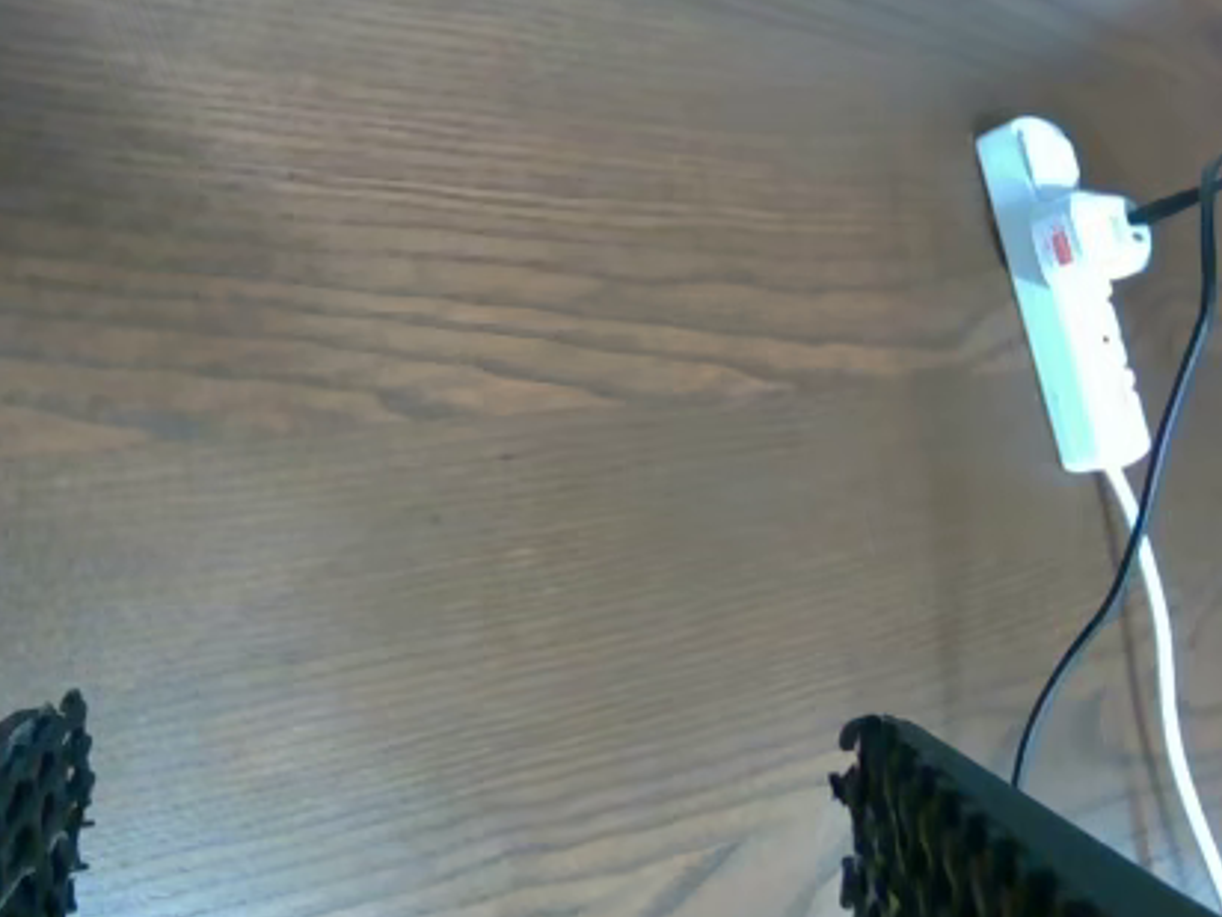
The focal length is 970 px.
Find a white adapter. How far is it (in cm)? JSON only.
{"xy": [1072, 238], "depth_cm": 51.6}
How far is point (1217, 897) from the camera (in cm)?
52.8
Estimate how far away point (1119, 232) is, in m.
0.52
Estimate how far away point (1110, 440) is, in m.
0.53
